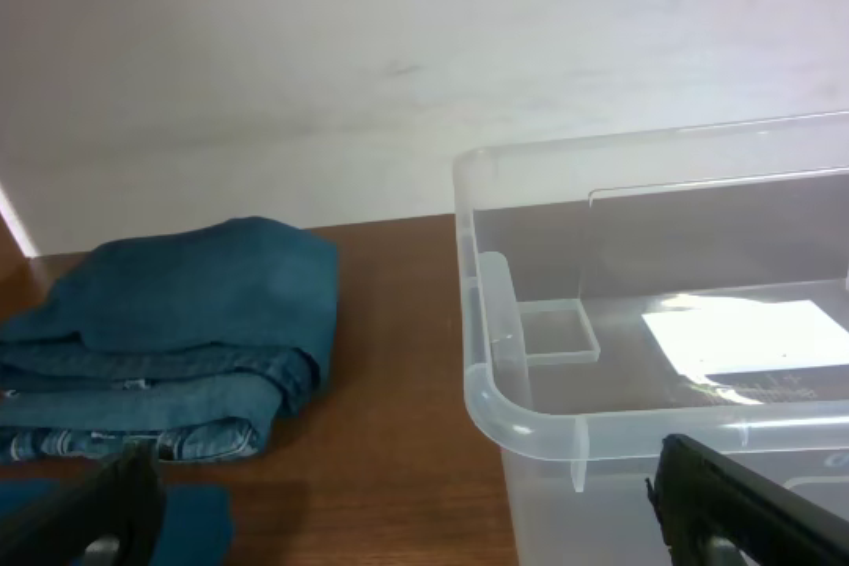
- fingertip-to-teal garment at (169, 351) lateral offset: left: 0.171 metres
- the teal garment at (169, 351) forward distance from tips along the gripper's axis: 0.228 metres
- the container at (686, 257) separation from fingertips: 0.376 metres
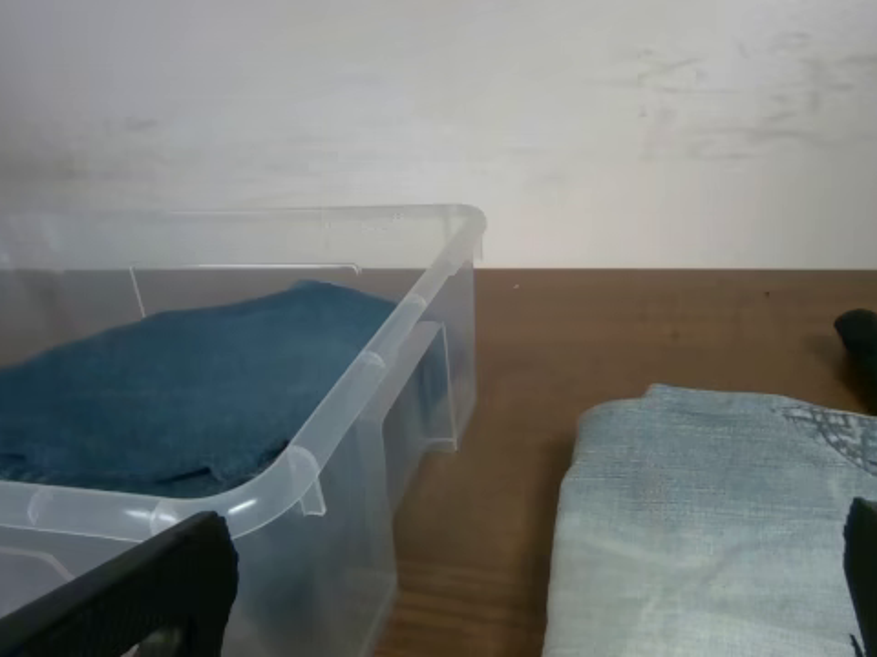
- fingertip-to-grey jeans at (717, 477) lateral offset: right: 0.092 metres
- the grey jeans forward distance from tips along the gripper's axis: 0.149 metres
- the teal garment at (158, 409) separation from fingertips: 0.315 metres
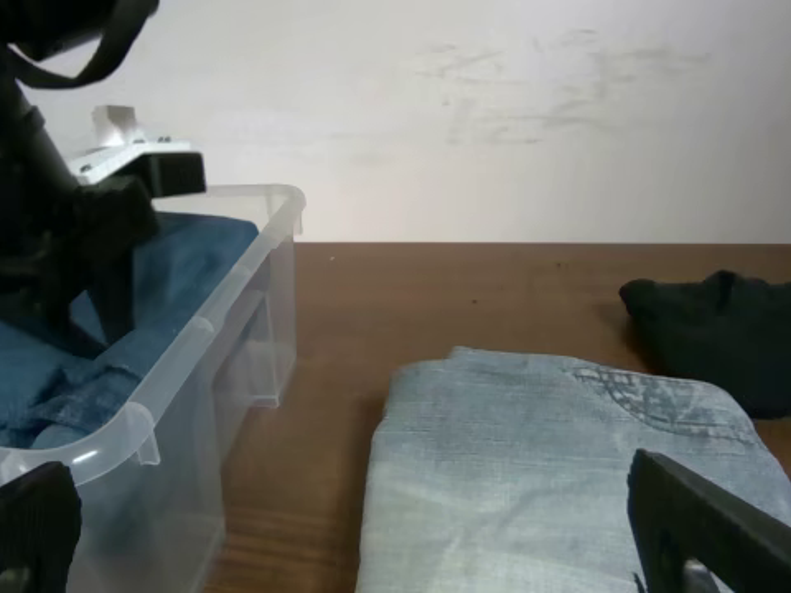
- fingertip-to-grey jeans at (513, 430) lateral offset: right: 0.092 metres
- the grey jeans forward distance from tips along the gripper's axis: 0.149 metres
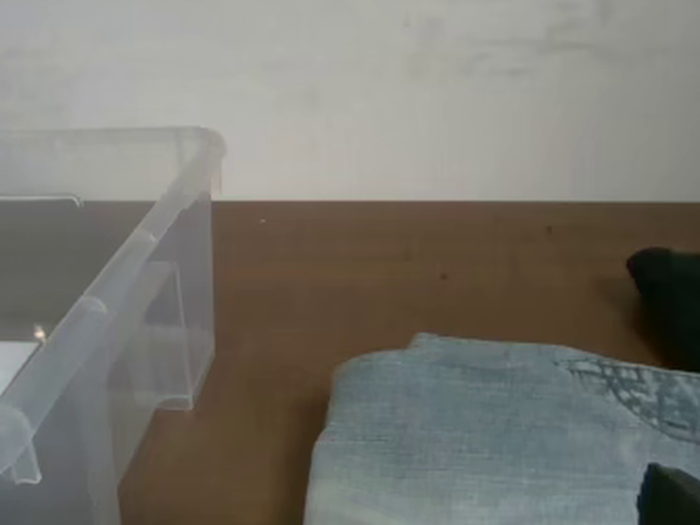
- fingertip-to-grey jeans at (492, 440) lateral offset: right: 0.092 metres
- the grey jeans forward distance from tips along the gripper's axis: 0.148 metres
